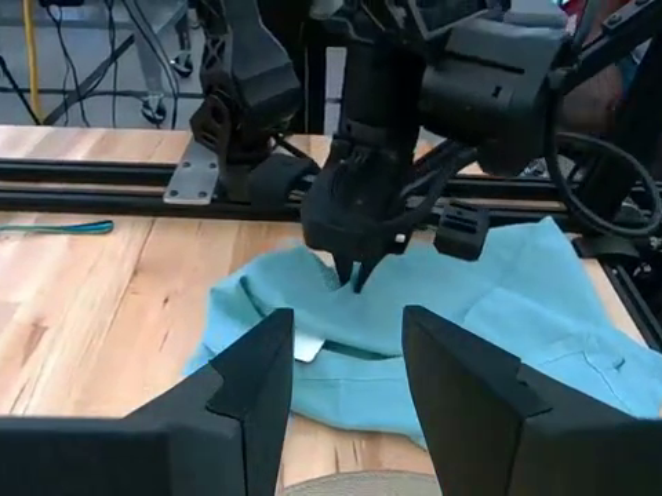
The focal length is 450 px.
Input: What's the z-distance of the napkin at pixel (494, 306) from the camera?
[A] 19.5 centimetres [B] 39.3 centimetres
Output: [B] 39.3 centimetres
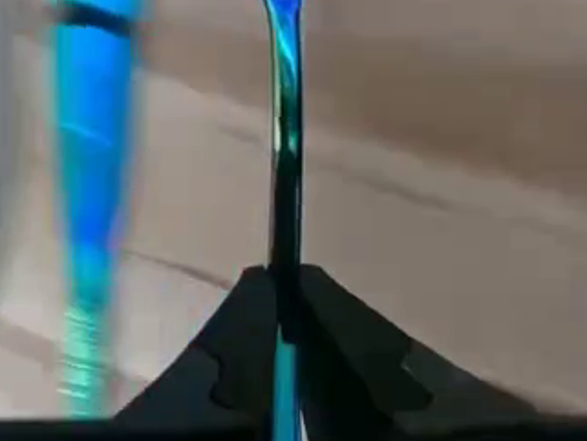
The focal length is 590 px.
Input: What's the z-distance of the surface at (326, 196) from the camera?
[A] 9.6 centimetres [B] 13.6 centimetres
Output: [B] 13.6 centimetres
